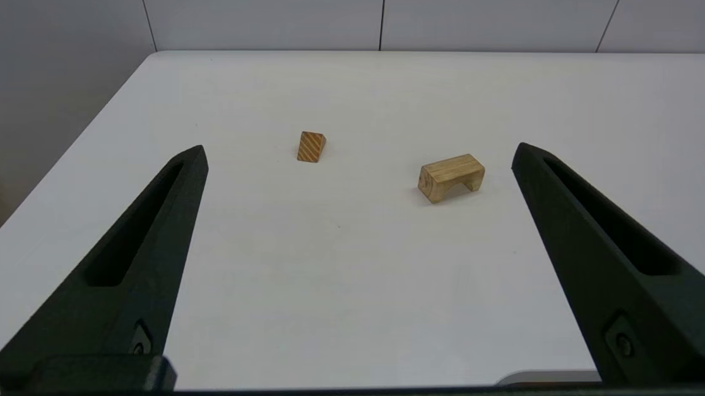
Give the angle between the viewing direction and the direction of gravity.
48 deg

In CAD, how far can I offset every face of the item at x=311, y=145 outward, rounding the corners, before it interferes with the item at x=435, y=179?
4.6 inches

